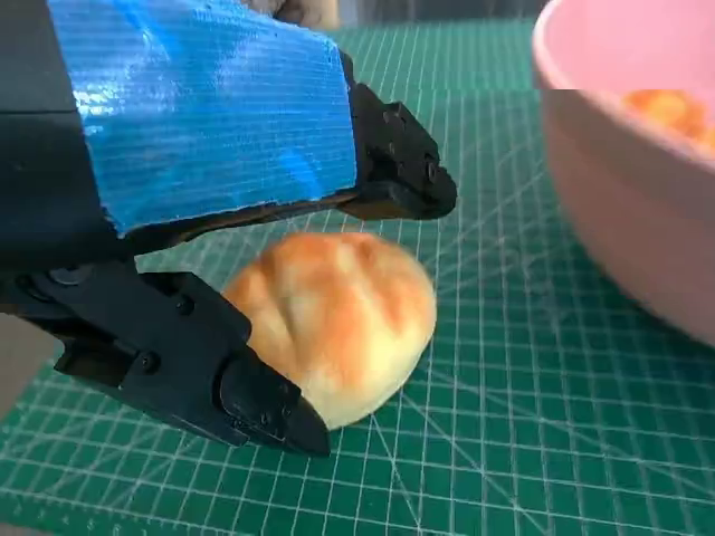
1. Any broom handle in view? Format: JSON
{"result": false}
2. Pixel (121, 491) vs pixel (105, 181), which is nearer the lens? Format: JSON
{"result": "pixel (105, 181)"}
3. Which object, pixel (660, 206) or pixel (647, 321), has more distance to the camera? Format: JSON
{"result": "pixel (647, 321)"}
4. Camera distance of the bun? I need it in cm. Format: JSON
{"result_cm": 12.8}
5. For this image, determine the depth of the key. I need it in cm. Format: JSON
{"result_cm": null}
